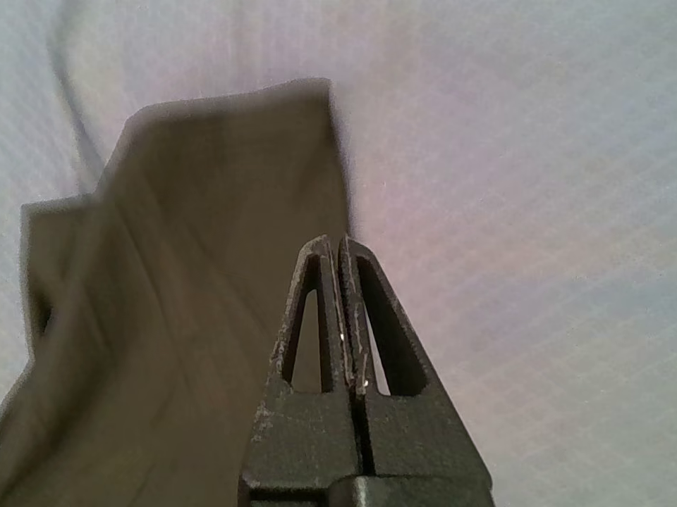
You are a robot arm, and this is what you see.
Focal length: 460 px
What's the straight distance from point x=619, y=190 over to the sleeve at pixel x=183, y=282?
approx 160 mm
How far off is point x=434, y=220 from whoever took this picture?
I'd say 177 mm.
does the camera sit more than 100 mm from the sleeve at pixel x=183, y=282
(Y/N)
Y.
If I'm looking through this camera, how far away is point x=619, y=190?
165 mm or so.
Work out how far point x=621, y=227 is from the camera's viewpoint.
The depth is 165 mm.
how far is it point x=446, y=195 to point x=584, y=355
The distance is about 73 mm.
